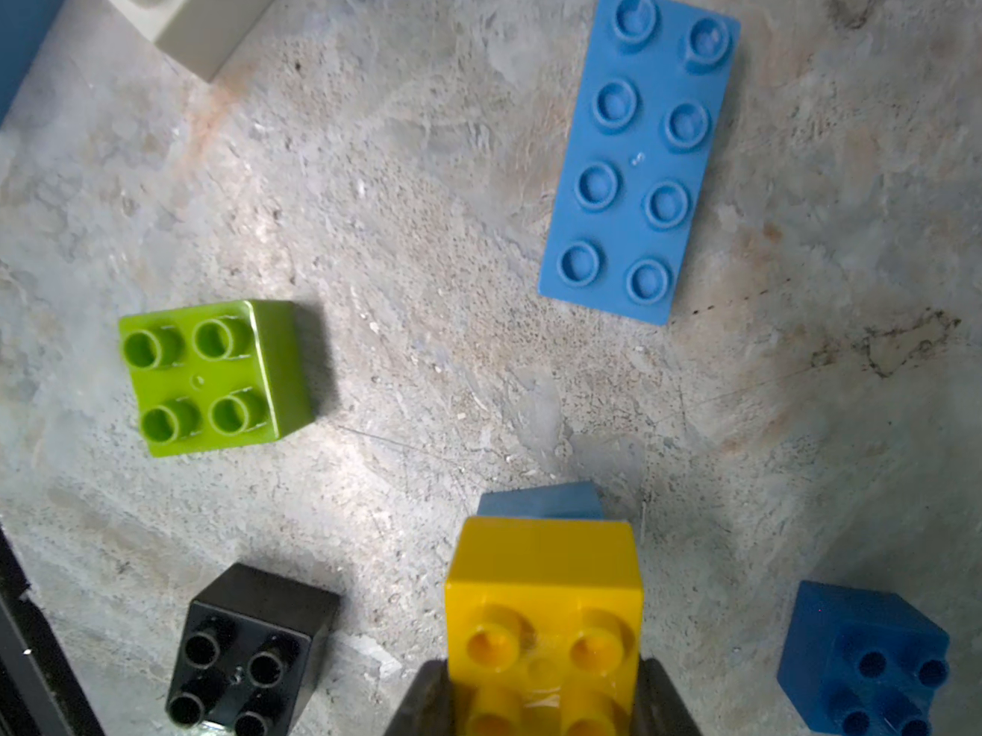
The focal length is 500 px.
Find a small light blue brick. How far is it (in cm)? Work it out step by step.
Position in the image: (662, 48)
Opposite edges: (569, 137), (705, 171)
Size in the image = sqrt((705 - 569)^2 + (171 - 137)^2) = 140 px
Real size ≈ 3.1 cm
Depth = focal length * real size / size in the image = 500 * 3.1 / 140 = 11.1 cm
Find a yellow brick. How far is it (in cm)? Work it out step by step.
Position in the image: (542, 582)
Opposite edges: (448, 633), (638, 639)
Size in the image = sqrt((638 - 448)^2 + (639 - 633)^2) = 190 px
Real size ≈ 3.1 cm
Depth = focal length * real size / size in the image = 500 * 3.1 / 190 = 8.2 cm
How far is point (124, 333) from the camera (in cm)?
11.3
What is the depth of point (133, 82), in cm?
12.0
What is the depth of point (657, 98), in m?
0.109
